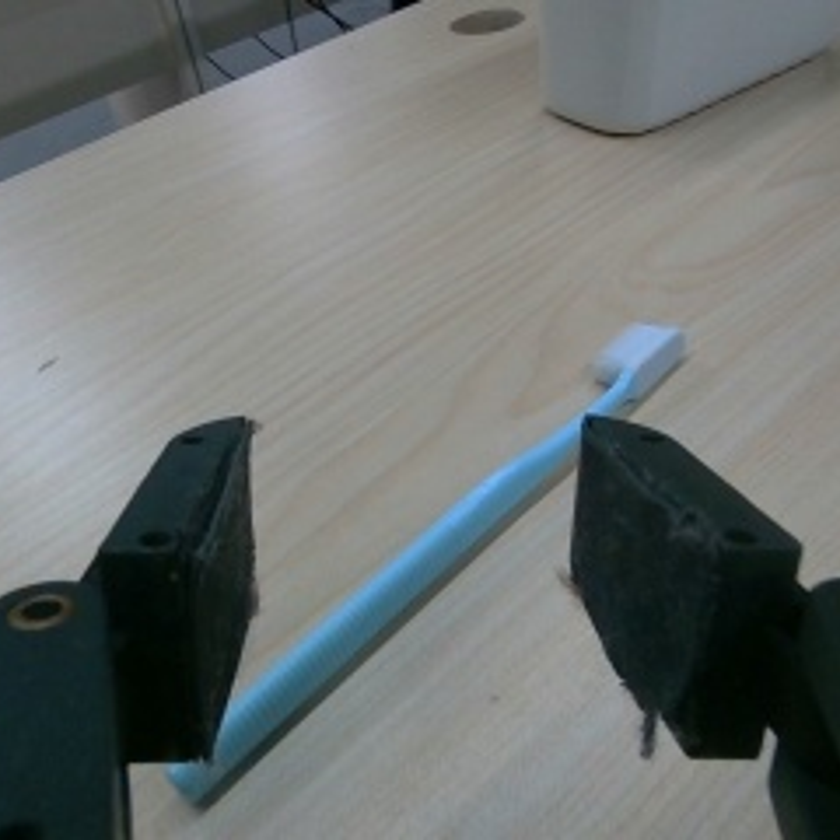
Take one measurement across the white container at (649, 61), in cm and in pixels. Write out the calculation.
True size ≈ 12.2 cm
Opposite edges: (544, 66), (792, 66)
Apparent size = 792 − 544 = 248 px
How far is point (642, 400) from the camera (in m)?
0.230
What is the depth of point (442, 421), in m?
0.238
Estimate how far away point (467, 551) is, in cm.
19.9
